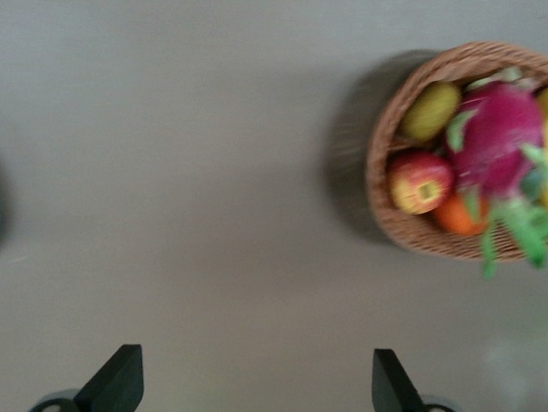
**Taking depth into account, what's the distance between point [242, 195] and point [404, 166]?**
Around 187 millimeters

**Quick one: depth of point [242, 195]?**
Around 467 millimeters

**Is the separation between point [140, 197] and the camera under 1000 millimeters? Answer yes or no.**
Yes

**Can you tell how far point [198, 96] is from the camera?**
Around 419 millimeters

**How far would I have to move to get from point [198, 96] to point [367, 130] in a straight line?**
Around 203 millimeters

